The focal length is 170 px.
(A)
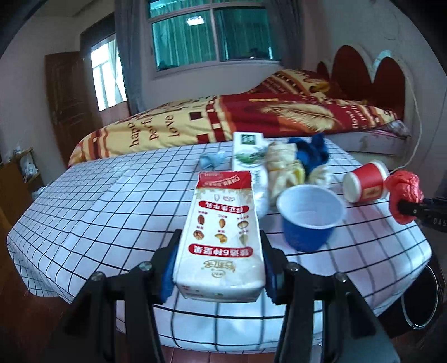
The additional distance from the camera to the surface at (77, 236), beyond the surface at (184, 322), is 4 inches.
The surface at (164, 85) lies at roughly 68 inches from the camera.
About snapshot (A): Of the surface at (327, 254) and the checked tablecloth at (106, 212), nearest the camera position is the surface at (327, 254).
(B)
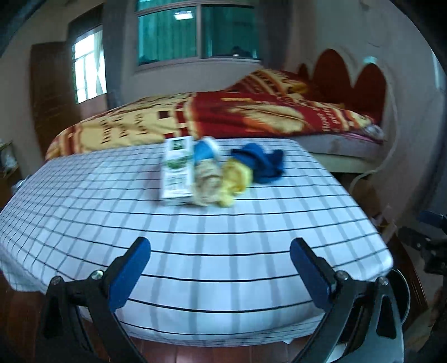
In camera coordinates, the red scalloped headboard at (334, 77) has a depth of 36 inches.
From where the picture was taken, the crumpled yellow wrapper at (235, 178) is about 12 inches away.
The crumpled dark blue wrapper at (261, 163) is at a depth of 12 inches.
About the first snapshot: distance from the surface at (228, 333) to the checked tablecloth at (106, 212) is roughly 12 inches
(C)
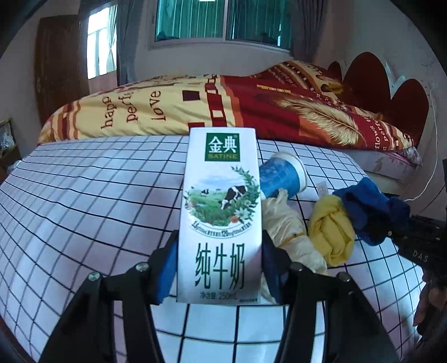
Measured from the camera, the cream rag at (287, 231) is 6 inches away.
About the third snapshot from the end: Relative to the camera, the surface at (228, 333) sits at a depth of 5 inches.
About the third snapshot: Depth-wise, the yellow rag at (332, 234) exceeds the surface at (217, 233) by 2 inches.
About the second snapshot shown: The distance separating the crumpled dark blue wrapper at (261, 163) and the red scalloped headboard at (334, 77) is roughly 55 inches.
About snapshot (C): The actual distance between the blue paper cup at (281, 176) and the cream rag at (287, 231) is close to 3 inches.
